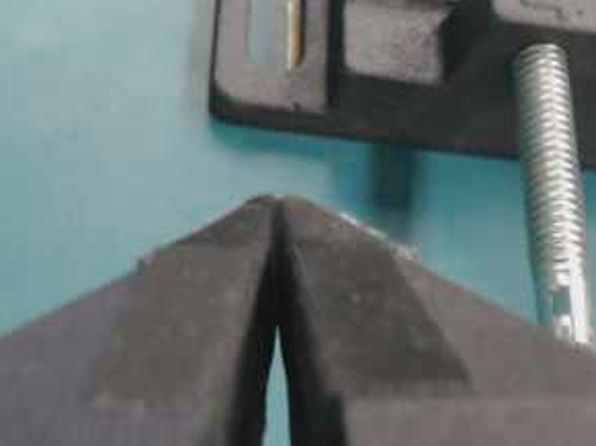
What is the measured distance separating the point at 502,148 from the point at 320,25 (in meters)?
0.064

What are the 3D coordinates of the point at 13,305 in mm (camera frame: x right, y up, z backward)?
(-69, -20, -313)

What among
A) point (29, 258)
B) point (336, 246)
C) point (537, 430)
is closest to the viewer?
point (537, 430)

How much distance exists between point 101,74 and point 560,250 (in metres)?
0.140

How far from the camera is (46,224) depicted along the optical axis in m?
0.329

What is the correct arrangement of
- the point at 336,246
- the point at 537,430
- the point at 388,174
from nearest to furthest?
the point at 537,430, the point at 336,246, the point at 388,174

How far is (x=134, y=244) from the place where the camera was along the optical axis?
1.083 feet

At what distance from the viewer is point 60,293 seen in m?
0.317

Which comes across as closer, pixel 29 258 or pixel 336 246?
pixel 336 246

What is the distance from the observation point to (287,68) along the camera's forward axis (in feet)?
1.228

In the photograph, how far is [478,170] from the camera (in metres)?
0.366

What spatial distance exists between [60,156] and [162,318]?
246mm

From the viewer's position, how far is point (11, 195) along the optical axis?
332 millimetres

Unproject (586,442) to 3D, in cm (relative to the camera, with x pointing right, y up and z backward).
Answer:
(1.7, -1.3, -8.0)

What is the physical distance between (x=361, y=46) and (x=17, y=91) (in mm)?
94

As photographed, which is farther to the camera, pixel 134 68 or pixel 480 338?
pixel 134 68

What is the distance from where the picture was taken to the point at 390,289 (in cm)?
11.2

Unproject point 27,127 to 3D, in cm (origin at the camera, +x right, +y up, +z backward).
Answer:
(-7.2, 2.6, -34.6)

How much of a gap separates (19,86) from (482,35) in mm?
125

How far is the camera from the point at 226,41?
364 mm

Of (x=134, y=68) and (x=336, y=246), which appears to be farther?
(x=134, y=68)

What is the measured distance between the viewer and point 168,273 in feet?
0.383
